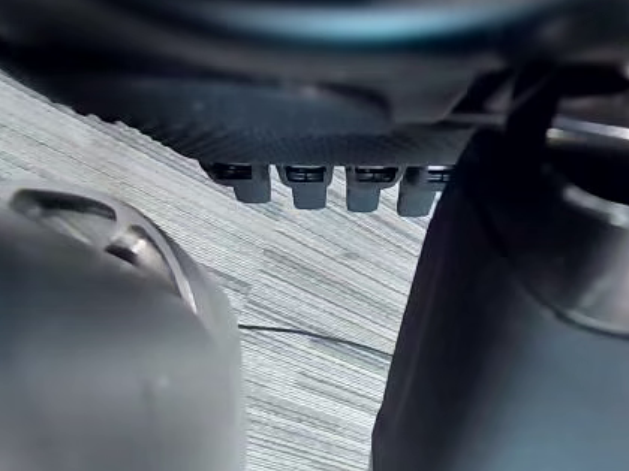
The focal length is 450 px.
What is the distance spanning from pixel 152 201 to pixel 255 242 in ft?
0.487

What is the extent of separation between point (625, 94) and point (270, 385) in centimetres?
65.2

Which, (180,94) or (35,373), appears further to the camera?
(35,373)

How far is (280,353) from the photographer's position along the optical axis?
658 mm

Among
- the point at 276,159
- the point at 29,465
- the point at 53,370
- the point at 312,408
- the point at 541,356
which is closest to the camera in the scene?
the point at 541,356

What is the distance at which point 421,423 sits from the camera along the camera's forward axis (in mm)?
60

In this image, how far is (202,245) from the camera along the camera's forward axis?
0.624 metres

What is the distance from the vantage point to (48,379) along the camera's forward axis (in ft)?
0.492

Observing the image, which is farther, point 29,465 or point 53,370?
point 53,370

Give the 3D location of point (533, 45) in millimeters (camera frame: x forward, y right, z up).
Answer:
(48, 24, 21)

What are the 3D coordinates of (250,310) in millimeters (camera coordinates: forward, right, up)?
(644, -91, -109)

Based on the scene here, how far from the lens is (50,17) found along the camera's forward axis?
5.2 centimetres

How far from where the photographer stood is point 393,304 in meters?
0.739

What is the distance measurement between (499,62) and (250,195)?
0.371 ft

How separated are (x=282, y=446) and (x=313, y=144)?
2.184 feet

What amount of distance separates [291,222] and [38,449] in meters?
0.560

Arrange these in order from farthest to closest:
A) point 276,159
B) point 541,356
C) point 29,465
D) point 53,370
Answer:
point 53,370
point 29,465
point 276,159
point 541,356

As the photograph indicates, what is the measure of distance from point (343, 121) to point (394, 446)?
0.165 feet

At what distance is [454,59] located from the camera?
0.051 m

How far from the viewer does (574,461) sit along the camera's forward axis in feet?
0.158

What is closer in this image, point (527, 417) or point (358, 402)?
point (527, 417)

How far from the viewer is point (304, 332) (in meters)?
0.674

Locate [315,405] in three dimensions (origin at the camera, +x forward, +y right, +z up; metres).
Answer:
(0.671, 0.001, -0.262)
